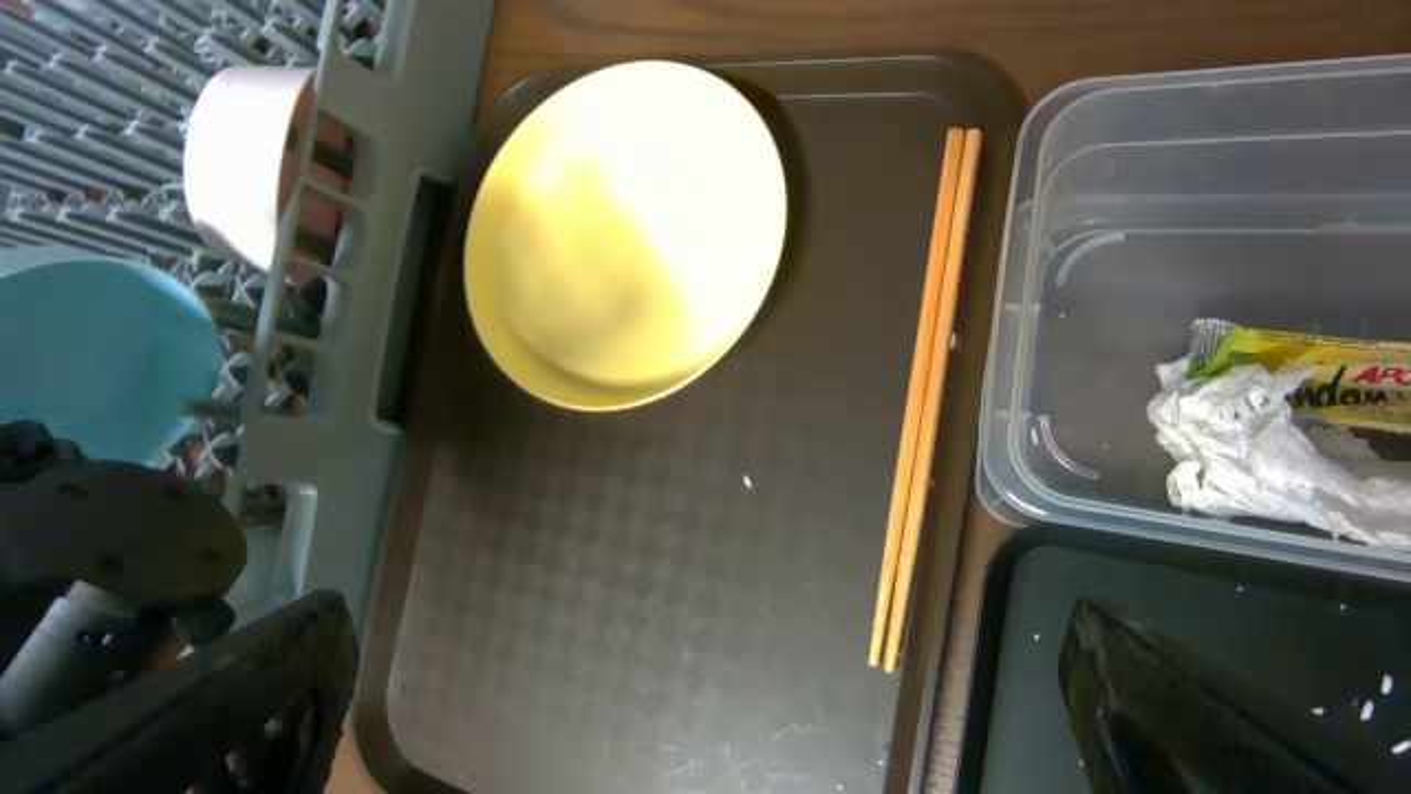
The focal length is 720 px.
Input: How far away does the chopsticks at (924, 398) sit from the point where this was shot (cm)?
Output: Roughly 30.8 centimetres from the viewpoint.
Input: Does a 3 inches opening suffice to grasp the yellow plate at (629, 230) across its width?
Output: no
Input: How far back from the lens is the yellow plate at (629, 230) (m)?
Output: Depth: 0.382 metres.
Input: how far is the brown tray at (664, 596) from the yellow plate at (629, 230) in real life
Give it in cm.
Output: roughly 18.9 centimetres
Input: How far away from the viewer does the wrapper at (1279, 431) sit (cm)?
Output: 22.9 centimetres or so.
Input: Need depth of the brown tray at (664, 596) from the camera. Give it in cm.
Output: Maybe 34.2 centimetres.
